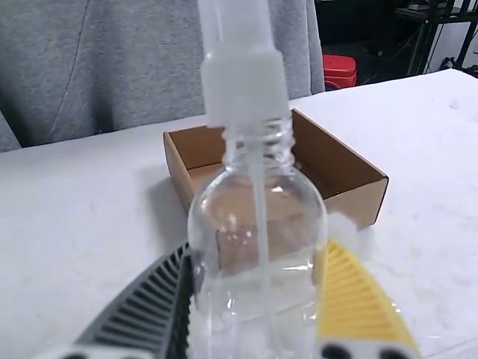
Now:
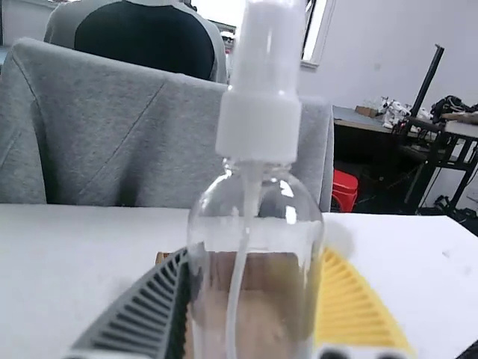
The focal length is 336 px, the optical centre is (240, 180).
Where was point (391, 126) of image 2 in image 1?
out of view
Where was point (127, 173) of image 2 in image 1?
[92, 95]
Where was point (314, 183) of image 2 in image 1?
[300, 62]
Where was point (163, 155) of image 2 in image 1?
[124, 65]
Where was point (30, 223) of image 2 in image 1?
[8, 169]
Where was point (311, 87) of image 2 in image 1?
out of view
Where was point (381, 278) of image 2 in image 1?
[386, 143]
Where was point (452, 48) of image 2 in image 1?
out of view
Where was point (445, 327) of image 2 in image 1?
[460, 176]
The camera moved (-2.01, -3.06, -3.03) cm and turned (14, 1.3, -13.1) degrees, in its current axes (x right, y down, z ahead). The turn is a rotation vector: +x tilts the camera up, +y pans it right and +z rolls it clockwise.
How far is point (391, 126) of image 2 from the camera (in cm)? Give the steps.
Match in image 1: out of view, so can't triangulate
Depth by eye ≈ 175.1 cm
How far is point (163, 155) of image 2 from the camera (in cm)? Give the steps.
Match in image 1: (124, 65)
Lens distortion: small
Corrected for the turn = (124, 65) rotated by (-14, -1.3, 13.1) degrees = (141, 128)
Shift in y = 128 - 155 = -27 px
Pixels from centre = 128 - 180 = -52 px
Depth = (focal length · move down - pixels from centre · move ahead) / shift = (336 · (-3.06) - (-52) · (-3.03)) / (-27) = (-1028.16 - 157.56) / (-27) = -1185.72 / (-27) = 43.9 cm
